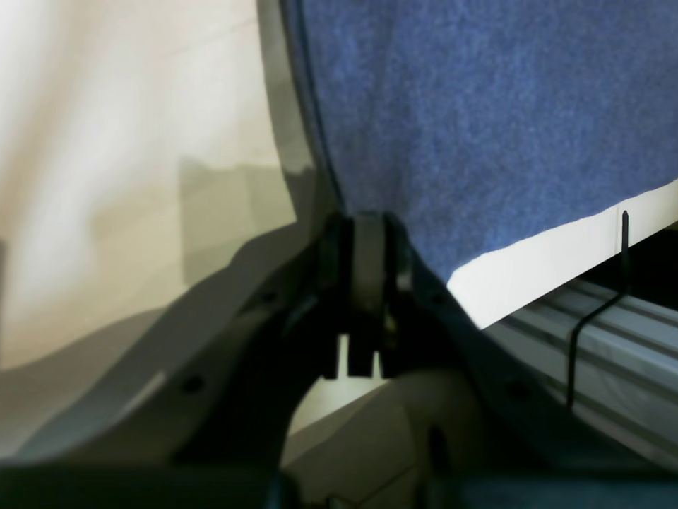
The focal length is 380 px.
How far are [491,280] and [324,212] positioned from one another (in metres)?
0.095

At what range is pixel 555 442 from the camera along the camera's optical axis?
5.1cm

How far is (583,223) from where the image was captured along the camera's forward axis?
7.79 inches

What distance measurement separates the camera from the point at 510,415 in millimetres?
55

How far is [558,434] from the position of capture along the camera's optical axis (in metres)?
0.052

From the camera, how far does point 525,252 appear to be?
18.0 cm

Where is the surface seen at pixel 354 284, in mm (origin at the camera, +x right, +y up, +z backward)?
(4, -8, -97)

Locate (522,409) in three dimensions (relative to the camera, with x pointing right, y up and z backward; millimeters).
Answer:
(28, -24, -57)

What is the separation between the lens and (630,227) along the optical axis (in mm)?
226

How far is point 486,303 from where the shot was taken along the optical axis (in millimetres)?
176

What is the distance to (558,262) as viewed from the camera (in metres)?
0.197

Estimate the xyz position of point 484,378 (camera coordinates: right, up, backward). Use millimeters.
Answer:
(24, -21, -62)

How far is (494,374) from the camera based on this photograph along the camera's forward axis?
0.064 m

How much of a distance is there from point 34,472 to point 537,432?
0.060 metres
